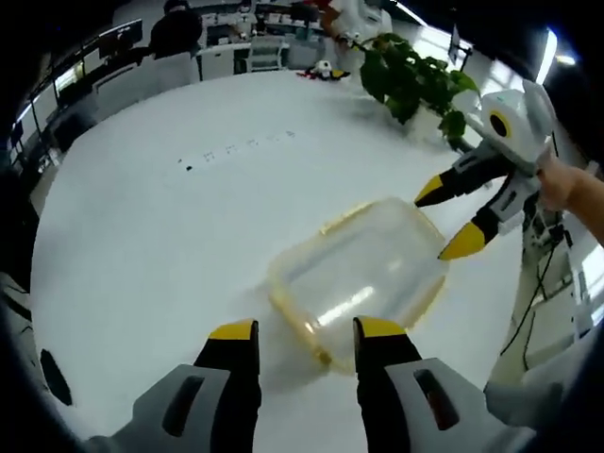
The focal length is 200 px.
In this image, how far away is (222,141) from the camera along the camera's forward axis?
331 millimetres

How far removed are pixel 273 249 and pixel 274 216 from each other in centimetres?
4.7

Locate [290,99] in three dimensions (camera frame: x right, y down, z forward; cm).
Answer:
(-4.9, -36.7, 49.3)

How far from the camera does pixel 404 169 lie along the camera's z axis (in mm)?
378

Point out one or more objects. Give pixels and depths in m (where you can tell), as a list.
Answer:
- green potted plant [410, 79]: 0.345 m
- clear plastic food container [363, 277]
- white round table [171, 217]: 0.226 m

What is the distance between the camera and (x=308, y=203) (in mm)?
276

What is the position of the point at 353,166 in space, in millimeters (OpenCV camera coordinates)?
(84, -109, 344)

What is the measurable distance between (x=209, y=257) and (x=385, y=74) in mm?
565

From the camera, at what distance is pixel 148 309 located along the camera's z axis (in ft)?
0.513

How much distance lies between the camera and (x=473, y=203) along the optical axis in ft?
1.251

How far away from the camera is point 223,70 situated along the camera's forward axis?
5.818 ft

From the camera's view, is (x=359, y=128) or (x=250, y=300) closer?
(x=250, y=300)

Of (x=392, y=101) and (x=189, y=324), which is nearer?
(x=189, y=324)

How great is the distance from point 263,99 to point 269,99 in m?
0.016

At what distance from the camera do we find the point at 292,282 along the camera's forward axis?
209 millimetres

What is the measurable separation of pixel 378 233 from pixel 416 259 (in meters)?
0.069

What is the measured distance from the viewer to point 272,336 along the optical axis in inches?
6.87
